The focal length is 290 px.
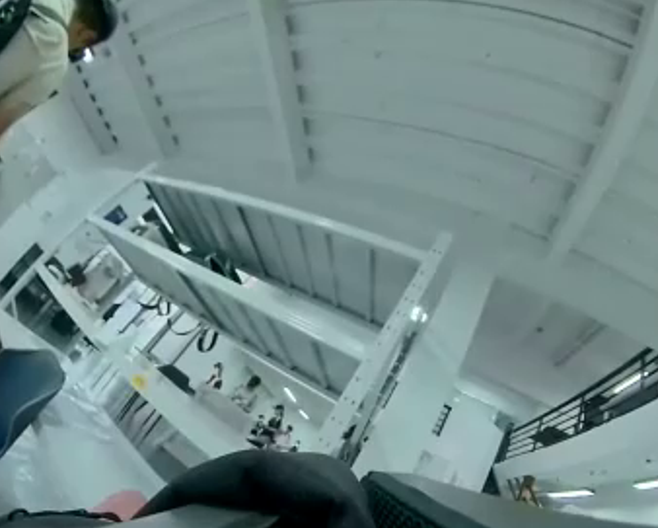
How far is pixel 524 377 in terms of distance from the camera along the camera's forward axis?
19.915ft

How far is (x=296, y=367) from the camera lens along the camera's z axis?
1343 mm

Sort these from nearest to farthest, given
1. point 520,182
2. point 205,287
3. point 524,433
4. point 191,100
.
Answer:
point 205,287, point 520,182, point 191,100, point 524,433

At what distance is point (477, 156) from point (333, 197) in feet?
3.470

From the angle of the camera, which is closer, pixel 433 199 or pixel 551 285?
pixel 551 285

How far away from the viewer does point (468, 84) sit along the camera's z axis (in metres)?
1.437

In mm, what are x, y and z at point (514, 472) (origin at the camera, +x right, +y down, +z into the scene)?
(3597, 3841, 4078)

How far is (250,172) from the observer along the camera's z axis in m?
2.823

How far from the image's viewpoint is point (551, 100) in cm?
121.4

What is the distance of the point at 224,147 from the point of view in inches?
116.65

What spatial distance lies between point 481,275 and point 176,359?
693.6cm

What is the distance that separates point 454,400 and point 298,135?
280.59 inches

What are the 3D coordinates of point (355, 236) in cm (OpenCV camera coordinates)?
(9.7, -10.3, 110.9)

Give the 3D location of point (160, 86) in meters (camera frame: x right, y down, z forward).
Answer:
(-1.729, -1.908, 2.771)

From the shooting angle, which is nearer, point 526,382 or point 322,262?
point 322,262

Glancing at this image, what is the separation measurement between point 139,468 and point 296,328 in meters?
1.060

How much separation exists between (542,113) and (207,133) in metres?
2.891

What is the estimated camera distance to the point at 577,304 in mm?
1493

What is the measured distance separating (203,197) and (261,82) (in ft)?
3.928

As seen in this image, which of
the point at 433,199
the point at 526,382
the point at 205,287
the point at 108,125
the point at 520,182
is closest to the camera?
the point at 205,287

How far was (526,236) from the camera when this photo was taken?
68.17 inches

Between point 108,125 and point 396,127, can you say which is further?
point 108,125

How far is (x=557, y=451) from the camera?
3.175 meters
